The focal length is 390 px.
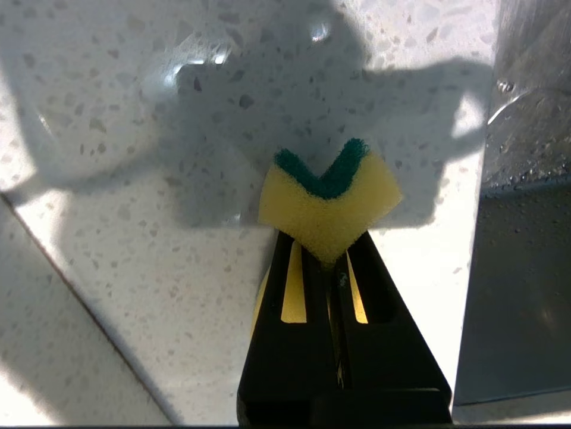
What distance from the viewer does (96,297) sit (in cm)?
15.3

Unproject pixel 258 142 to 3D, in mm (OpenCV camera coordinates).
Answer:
(-8, -22, 122)

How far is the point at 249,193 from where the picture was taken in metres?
0.132

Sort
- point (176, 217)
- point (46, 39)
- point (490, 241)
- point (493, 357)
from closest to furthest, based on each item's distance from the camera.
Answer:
1. point (46, 39)
2. point (176, 217)
3. point (493, 357)
4. point (490, 241)

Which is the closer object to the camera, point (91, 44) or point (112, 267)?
point (91, 44)

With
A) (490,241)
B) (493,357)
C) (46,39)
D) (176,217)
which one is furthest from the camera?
(490,241)

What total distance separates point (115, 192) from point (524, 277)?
310 millimetres

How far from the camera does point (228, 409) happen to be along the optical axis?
0.204 meters

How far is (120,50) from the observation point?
10.5cm

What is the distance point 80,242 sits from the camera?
138mm

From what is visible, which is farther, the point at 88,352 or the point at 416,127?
the point at 88,352

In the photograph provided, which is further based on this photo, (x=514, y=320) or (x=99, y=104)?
(x=514, y=320)

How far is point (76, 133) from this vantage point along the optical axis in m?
0.116

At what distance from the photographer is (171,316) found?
161 mm

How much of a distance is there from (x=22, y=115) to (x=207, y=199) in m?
0.058

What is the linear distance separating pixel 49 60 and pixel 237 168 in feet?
0.193

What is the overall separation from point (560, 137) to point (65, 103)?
0.409 meters

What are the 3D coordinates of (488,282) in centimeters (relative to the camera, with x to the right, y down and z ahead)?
(16.3, 5.4, 30.8)

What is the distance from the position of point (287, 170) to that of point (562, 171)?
0.379m

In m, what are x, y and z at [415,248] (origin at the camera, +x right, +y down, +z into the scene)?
(0.049, 0.013, 0.146)

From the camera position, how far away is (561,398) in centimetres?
23.2

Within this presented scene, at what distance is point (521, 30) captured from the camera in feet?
1.087

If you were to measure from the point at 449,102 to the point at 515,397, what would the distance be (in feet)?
0.694
